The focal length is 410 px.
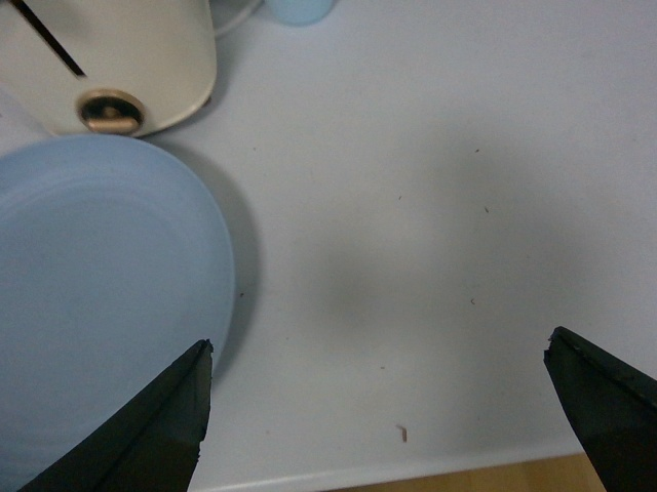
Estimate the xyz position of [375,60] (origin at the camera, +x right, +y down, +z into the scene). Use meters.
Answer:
(0.036, -0.150, 0.321)

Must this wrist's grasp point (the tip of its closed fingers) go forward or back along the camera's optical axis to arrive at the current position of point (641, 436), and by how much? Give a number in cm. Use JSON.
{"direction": "back", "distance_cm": 3.0}

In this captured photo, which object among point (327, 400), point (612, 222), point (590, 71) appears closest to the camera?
point (327, 400)

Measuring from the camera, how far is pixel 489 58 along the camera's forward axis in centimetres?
31.5

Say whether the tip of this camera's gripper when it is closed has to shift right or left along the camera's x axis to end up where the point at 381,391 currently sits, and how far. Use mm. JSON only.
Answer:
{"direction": "right", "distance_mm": 22}

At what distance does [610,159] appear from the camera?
27.8 centimetres

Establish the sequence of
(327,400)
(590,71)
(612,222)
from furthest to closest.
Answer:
(590,71) → (612,222) → (327,400)

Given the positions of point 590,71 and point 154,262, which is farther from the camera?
point 590,71

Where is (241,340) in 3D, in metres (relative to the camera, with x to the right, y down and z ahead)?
(-0.053, 0.055, 0.248)

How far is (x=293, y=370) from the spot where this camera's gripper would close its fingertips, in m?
0.152

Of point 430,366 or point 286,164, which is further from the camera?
point 286,164

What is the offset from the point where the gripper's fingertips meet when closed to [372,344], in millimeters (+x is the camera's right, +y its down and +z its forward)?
(18, 34, 144)

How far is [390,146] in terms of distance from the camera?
0.292 m

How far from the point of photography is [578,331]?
23.9 cm

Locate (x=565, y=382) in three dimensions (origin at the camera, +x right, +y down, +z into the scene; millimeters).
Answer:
(53, 30, 91)

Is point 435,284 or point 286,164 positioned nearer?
point 435,284

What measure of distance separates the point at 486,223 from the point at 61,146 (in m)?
0.291

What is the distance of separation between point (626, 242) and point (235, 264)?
250mm

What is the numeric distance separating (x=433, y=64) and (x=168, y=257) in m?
0.245

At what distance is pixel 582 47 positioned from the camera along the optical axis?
314mm

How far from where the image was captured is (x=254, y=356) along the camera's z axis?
0.245 meters

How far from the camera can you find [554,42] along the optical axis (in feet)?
1.042

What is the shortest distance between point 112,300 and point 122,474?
0.702 ft

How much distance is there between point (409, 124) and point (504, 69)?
0.297 ft

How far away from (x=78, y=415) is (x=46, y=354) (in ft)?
0.147

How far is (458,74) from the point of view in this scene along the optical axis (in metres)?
0.312

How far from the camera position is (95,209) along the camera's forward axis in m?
0.281
